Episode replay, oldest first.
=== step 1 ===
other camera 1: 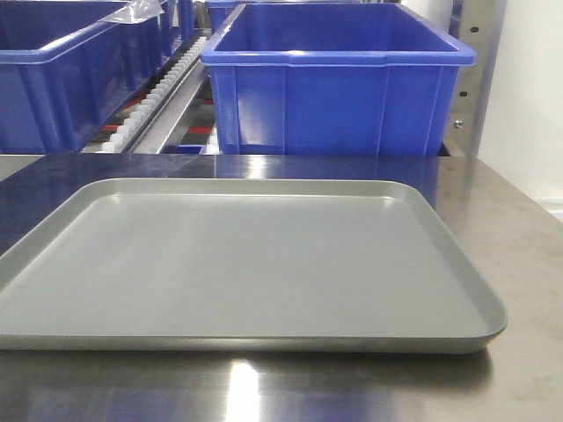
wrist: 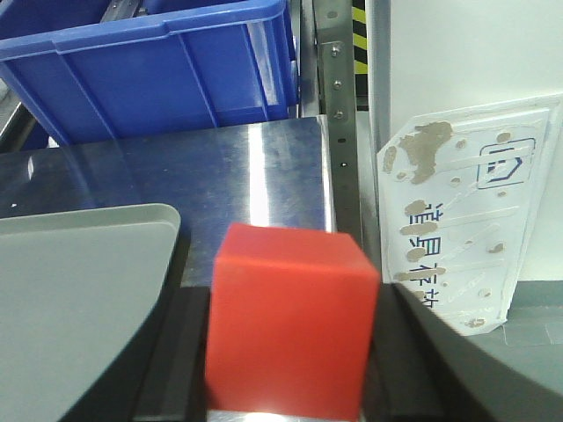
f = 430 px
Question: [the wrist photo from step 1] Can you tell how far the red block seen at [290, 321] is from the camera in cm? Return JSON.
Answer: {"estimate_cm": 9.4}

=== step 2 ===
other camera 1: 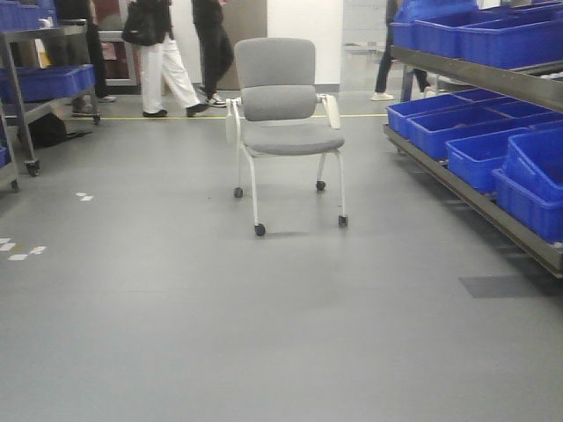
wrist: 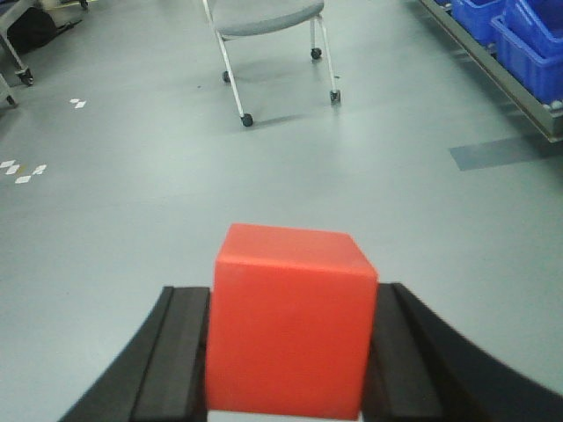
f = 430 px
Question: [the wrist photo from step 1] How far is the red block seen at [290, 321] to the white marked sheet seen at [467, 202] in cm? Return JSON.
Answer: {"estimate_cm": 85.5}

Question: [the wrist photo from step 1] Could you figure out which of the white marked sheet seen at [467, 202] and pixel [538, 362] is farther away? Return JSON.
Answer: {"estimate": "pixel [538, 362]"}

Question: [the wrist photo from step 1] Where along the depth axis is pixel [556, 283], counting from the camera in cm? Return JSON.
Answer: {"estimate_cm": 108.0}

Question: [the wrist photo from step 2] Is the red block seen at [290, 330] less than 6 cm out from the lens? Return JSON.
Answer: {"estimate": false}

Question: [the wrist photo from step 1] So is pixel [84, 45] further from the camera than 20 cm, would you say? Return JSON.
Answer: {"estimate": true}

